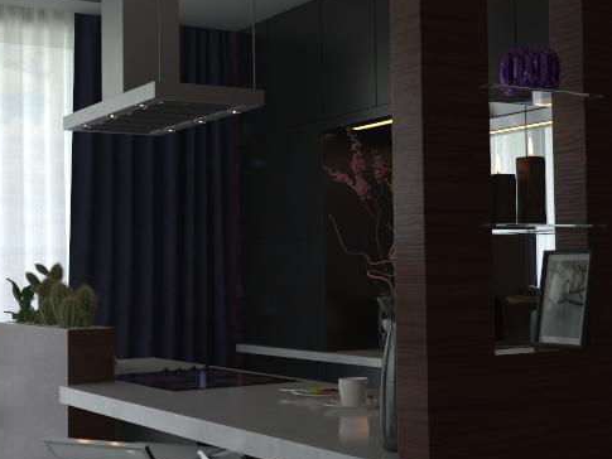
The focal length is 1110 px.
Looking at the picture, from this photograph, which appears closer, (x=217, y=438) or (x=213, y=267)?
(x=217, y=438)

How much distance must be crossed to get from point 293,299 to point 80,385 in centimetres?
184

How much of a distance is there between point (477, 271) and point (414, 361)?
23 centimetres

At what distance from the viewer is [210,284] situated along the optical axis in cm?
640

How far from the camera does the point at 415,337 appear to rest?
226cm

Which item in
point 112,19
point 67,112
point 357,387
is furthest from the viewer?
point 67,112

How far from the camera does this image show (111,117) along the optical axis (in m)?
4.60

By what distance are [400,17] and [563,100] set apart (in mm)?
451

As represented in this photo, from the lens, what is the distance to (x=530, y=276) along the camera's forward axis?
5216mm

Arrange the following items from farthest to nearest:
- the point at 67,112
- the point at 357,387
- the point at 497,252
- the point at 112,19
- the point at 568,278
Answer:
the point at 67,112, the point at 497,252, the point at 112,19, the point at 357,387, the point at 568,278

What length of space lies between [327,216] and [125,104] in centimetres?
155

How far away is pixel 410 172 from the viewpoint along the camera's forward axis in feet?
7.47

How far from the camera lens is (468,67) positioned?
7.57 ft

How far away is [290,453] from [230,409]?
2.27 ft

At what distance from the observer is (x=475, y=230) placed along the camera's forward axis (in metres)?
2.30

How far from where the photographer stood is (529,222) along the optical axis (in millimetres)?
2406

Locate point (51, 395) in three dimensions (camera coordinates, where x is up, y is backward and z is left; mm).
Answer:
(-632, -4341, 967)

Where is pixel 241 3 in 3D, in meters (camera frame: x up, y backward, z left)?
(1.17, -5.78, 0.33)

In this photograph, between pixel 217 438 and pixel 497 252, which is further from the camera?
pixel 497 252

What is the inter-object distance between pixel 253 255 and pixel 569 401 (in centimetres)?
393

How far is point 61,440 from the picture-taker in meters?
3.16

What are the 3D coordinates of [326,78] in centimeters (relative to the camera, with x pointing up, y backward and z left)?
(75, -555, -10)

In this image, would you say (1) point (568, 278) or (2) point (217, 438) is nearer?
(1) point (568, 278)
